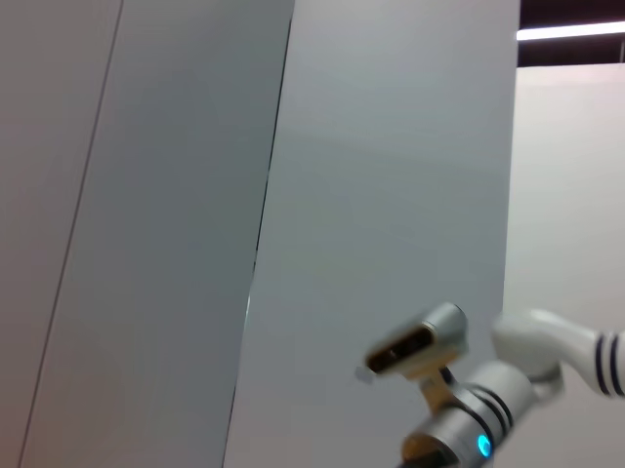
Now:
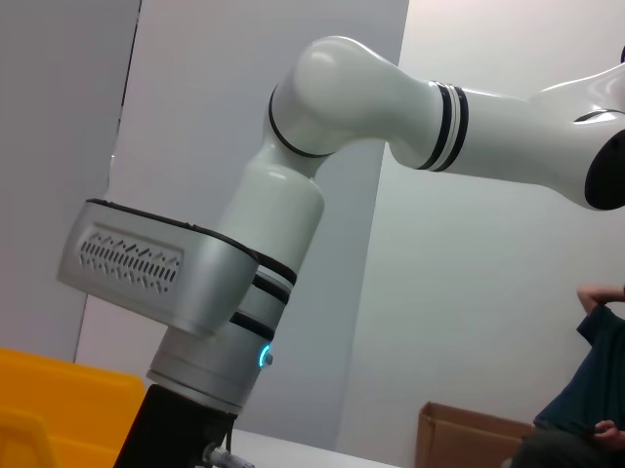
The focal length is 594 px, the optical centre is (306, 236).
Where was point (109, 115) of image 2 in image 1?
[244, 271]
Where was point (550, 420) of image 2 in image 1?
out of view
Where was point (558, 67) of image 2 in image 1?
out of view
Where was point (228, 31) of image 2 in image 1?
[344, 189]
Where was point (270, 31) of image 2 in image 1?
[382, 185]
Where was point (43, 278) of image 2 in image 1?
[190, 426]
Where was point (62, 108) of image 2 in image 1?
[207, 271]
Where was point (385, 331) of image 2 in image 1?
out of view
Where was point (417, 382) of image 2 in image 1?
out of view
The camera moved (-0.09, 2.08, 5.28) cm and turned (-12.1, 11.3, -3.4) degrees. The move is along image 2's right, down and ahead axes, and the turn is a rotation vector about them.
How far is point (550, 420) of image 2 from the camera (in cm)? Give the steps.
In image 1: out of view, so can't triangulate
Estimated depth: about 215.8 cm
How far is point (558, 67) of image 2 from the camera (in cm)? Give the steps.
In image 1: out of view, so can't triangulate
Estimated depth: about 259.5 cm
